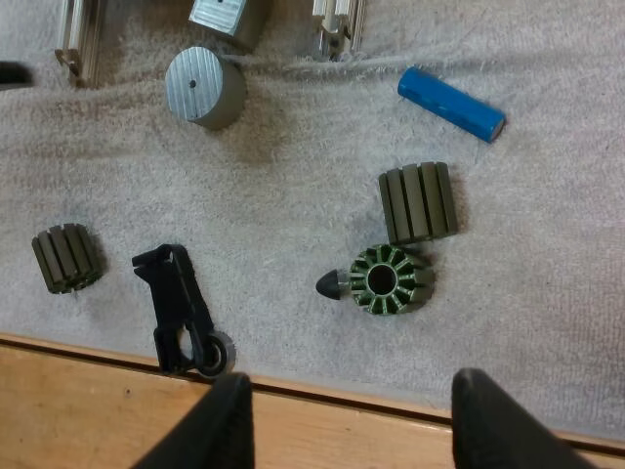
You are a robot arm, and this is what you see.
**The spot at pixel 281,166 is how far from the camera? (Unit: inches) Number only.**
15.9

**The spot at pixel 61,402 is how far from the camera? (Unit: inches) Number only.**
18.8

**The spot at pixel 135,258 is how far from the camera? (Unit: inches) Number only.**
17.2

